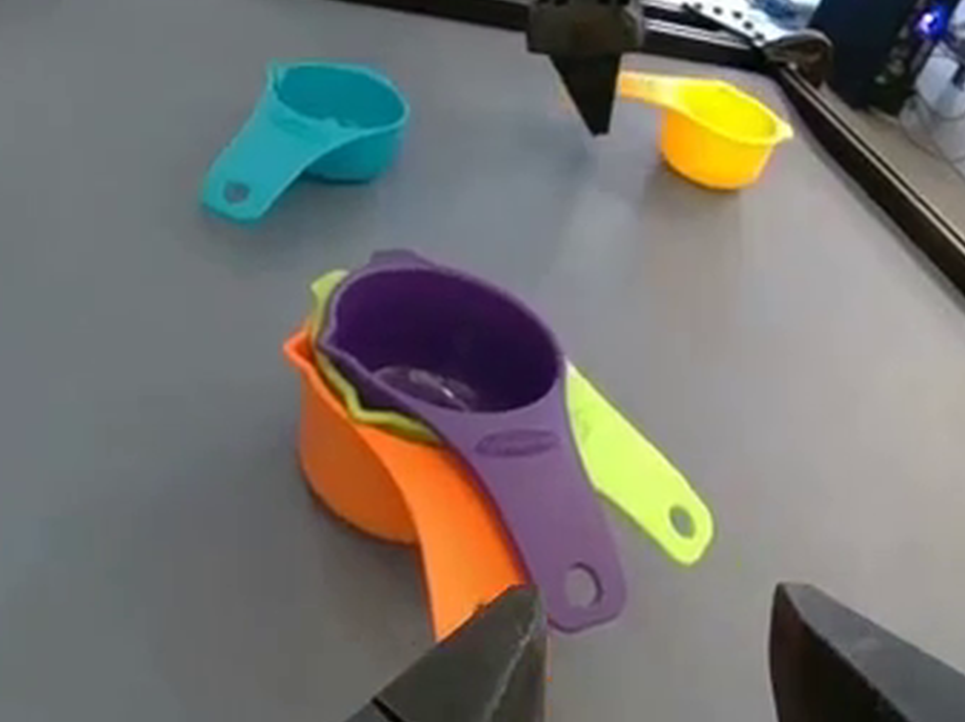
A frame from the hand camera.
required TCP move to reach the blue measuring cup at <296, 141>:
Left by 5.4in / up by 2.1in / forward by 13.0in.
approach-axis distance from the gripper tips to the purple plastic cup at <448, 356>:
8.8in.
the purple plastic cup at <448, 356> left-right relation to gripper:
Left.
